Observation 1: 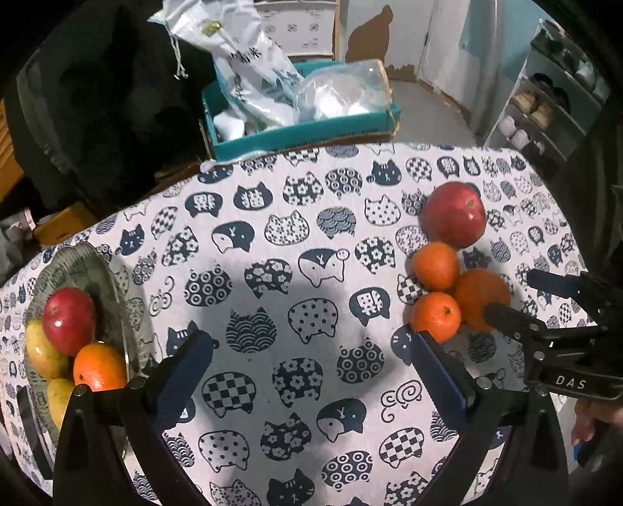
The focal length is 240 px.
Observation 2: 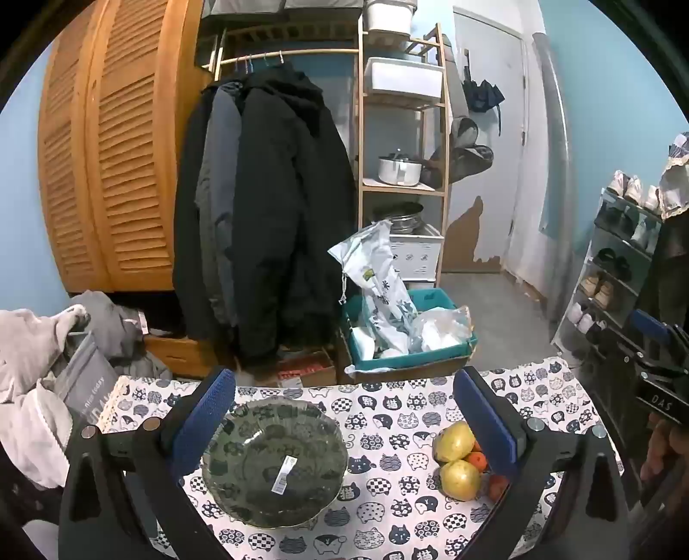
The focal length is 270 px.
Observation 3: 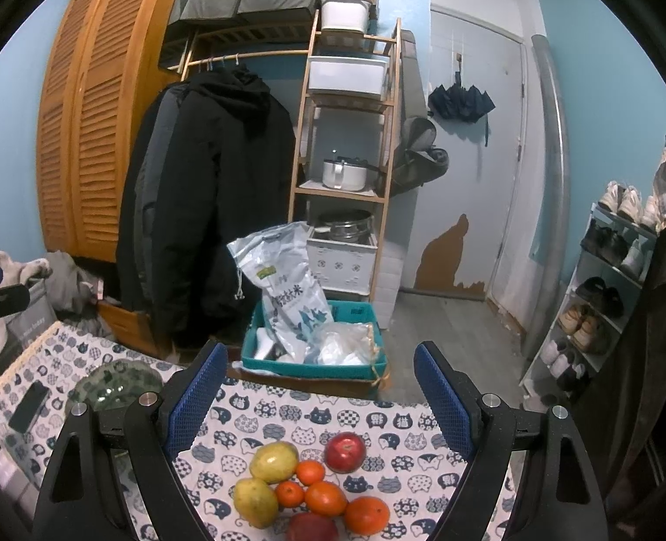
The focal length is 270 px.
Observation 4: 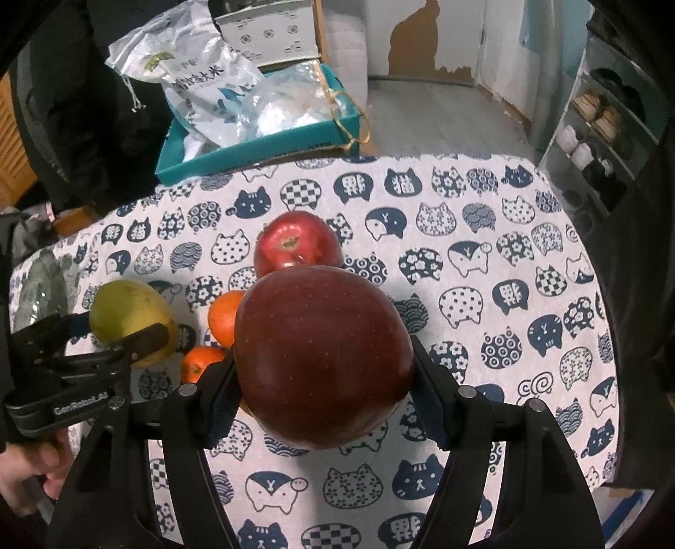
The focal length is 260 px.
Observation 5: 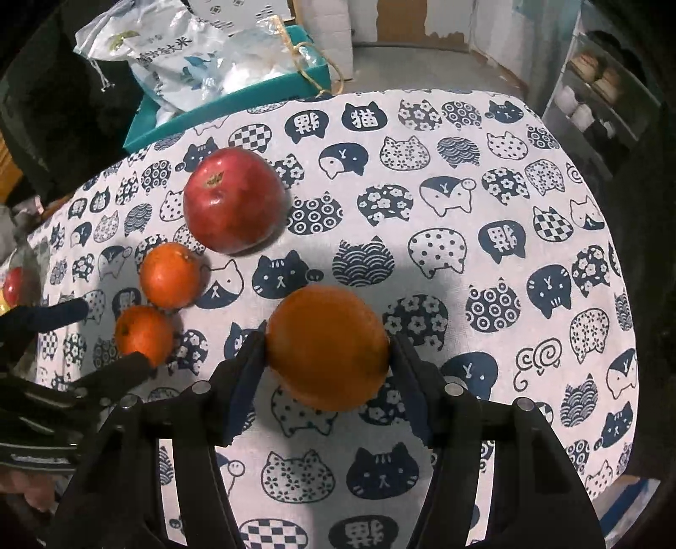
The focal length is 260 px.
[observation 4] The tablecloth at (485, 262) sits 21.1 centimetres from the camera.
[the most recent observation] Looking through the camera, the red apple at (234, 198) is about 13.7 centimetres away.
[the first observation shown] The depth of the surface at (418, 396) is 16.6 centimetres.
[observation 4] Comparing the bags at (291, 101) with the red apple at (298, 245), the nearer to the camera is the red apple.
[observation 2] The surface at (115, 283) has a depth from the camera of 67.6 centimetres.
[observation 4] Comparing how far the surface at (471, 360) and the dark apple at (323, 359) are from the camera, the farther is the surface at (471, 360).
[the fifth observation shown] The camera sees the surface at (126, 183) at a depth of 21.6 centimetres.
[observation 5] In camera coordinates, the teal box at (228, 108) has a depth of 30.3 centimetres.
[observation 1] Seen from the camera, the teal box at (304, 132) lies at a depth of 33.8 centimetres.
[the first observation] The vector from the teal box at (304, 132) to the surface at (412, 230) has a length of 23.0 centimetres.
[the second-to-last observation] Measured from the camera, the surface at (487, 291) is 20.0 centimetres away.
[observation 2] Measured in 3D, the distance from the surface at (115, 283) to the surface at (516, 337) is 184.0 centimetres.
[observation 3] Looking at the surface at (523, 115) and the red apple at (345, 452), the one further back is the surface at (523, 115).
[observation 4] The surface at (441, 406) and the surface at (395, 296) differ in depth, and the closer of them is the surface at (441, 406).
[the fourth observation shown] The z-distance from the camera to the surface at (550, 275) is 18.1 centimetres.
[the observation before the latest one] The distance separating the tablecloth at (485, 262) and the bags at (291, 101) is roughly 37.2 centimetres.
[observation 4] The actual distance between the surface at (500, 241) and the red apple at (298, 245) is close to 19.5 centimetres.
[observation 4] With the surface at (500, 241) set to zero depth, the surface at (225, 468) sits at -6.3 centimetres.
